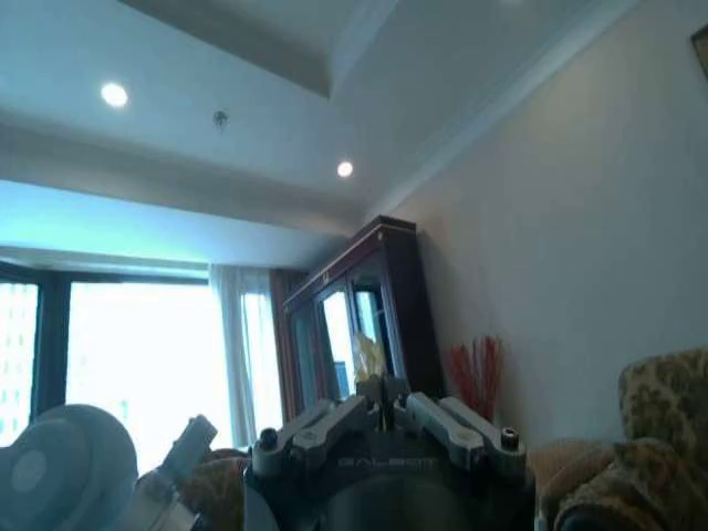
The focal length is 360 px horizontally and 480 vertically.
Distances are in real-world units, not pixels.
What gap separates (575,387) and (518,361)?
1.147 feet

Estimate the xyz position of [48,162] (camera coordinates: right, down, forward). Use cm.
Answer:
(-177.5, -47.5, 205.3)

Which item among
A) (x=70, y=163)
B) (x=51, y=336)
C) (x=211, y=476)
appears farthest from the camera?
(x=51, y=336)

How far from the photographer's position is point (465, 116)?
264.1cm

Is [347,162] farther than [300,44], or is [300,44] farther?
[347,162]

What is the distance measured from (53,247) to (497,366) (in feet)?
10.422

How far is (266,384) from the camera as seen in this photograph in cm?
384.9

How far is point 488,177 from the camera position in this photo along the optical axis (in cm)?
253.1

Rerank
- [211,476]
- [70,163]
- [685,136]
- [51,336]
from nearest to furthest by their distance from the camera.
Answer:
[211,476]
[685,136]
[70,163]
[51,336]

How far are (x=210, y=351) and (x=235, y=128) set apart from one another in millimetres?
2013

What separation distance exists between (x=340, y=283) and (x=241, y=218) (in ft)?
2.943

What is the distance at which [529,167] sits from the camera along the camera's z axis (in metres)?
2.308

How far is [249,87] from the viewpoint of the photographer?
2.095 m

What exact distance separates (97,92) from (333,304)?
199.6 centimetres

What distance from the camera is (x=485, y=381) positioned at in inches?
92.79

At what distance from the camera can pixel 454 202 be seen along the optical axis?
274.9cm

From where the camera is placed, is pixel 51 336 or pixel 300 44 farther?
pixel 51 336

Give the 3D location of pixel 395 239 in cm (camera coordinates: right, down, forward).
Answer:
(30.1, -19.1, 280.6)

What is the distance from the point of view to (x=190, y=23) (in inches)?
68.97

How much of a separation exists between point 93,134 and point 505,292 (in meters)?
2.686

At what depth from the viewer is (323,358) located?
3272 millimetres

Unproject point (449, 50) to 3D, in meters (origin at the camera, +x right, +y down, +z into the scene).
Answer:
(0.561, -1.003, 2.159)

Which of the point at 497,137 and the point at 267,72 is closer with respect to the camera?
the point at 267,72
